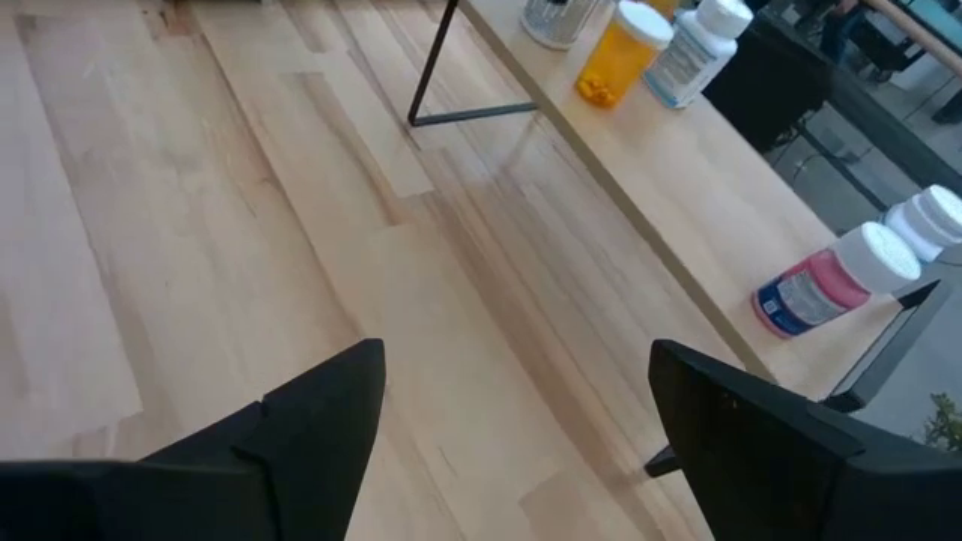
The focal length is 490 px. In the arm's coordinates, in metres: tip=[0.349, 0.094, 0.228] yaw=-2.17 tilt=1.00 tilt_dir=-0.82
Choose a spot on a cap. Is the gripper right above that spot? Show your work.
Cap: at (874, 253)
Where the gripper would land: (363, 515)
Error right in the picture: about 0.226 m
Error up in the picture: about 0.111 m
Picture right, in the arm's axes = (cos(yaw), sin(yaw)) = (cos(-2.17), sin(-2.17)) = (-0.564, -0.826)
Picture up, in the arm's axes = (-sin(yaw), cos(yaw)) = (0.826, -0.564)
Move = error right * picture right + error up * picture up = 0.226 * (-0.564, -0.826) + 0.111 * (0.826, -0.564) = (-0.036, -0.249) m
Goal = tip + move = (0.349, 0.094) + (-0.036, -0.249) = (0.313, -0.155) m
Distance to move = sqrt((-0.036)^2 + (-0.249)^2) = 0.252 m
Lined up (within 0.02 m)? 0.252 >= 0.02, so no
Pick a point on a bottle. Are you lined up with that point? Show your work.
Bottle: at (702, 47)
Where the gripper would land: (363, 515)
Error right in the picture: about 0.194 m
Error up in the picture: about 0.318 m
Picture right, in the arm's axes = (cos(yaw), sin(yaw)) = (cos(-2.17), sin(-2.17)) = (-0.564, -0.826)
Picture up, in the arm's axes = (-sin(yaw), cos(yaw)) = (0.826, -0.564)
Move = error right * picture right + error up * picture up = 0.194 * (-0.564, -0.826) + 0.318 * (0.826, -0.564) = (0.153, -0.340) m
Goal = tip + move = (0.349, 0.094) + (0.153, -0.340) = (0.502, -0.246) m
Distance to move = sqrt(0.153^2 + (-0.340)^2) = 0.373 m
Lined up (within 0.02 m)? 0.373 >= 0.02, so no
